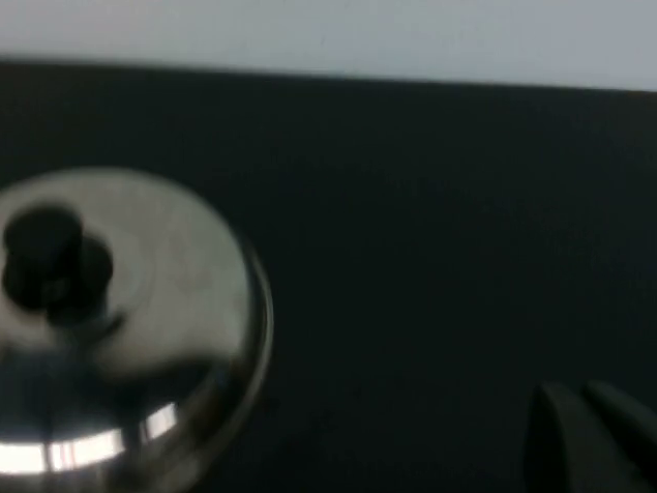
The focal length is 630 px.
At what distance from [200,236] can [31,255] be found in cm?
10.1

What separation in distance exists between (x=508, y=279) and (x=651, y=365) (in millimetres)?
98

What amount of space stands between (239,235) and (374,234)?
0.310 feet

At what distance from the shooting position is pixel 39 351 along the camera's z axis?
0.32 meters

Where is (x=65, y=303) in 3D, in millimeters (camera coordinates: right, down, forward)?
(-137, 30, 330)

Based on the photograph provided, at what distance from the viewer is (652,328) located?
0.40 meters

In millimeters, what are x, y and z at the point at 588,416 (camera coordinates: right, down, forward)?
(41, 27, 99)

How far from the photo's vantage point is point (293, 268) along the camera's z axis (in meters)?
0.42

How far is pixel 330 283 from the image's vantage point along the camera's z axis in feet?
1.35

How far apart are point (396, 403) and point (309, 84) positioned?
12.58 inches

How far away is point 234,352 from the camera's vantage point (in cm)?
34.8

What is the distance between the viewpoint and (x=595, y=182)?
0.49 metres

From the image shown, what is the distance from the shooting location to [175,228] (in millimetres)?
385

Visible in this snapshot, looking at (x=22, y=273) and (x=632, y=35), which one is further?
(x=632, y=35)

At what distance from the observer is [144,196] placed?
0.41 meters

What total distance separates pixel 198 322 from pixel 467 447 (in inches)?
6.34

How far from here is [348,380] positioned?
14.29 inches

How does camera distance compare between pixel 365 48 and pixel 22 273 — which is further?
pixel 365 48

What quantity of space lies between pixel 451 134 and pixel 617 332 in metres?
0.21

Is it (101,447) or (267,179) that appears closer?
(101,447)

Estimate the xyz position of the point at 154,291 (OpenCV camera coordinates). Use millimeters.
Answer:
(-97, 25, 349)
